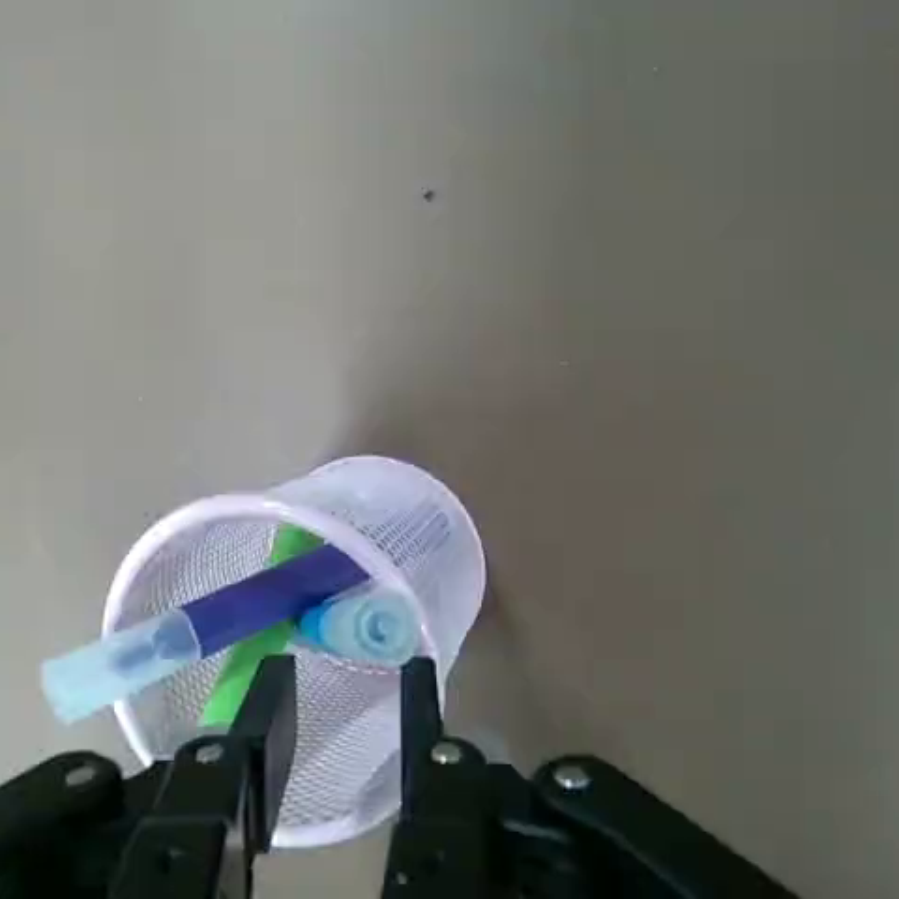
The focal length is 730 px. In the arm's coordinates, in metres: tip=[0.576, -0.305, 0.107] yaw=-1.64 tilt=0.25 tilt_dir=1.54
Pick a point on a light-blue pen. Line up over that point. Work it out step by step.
Light-blue pen: at (368, 628)
Going straight down, the gripper lands at: (382, 649)
Error right in the image ~ -0.005 m
Error up in the image ~ 0.003 m
Image right, in the arm's axes = (cos(yaw), sin(yaw)) = (cos(-1.64), sin(-1.64)) = (-0.069, -0.998)
Image up, in the arm's axes = (-sin(yaw), cos(yaw)) = (0.998, -0.069)
Move = error right * image right + error up * image up = -0.005 * (-0.069, -0.998) + 0.003 * (0.998, -0.069) = (0.003, 0.005) m
New position = tip + move = (0.576, -0.305) + (0.003, 0.005) = (0.579, -0.300) m
Distance to move = sqrt(0.003**2 + 0.005**2) = 0.006 m
Lined up before the move (within 0.02 m)? 0.006 < 0.02, so yes
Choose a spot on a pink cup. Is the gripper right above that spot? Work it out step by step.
Pink cup: at (420, 512)
Going straight down, the gripper lands at: (382, 649)
Error right in the image ~ -0.001 m
Error up in the image ~ 0.025 m
Image right, in the arm's axes = (cos(yaw), sin(yaw)) = (cos(-1.64), sin(-1.64)) = (-0.069, -0.998)
Image up, in the arm's axes = (-sin(yaw), cos(yaw)) = (0.998, -0.069)
Move = error right * image right + error up * image up = -0.001 * (-0.069, -0.998) + 0.025 * (0.998, -0.069) = (0.025, -0.001) m
New position = tip + move = (0.576, -0.305) + (0.025, -0.001) = (0.601, -0.306) m
Distance to move = sqrt(0.025**2 + (-0.001)**2) = 0.025 m
Lined up (within 0.02 m)? 0.025 >= 0.02, so no
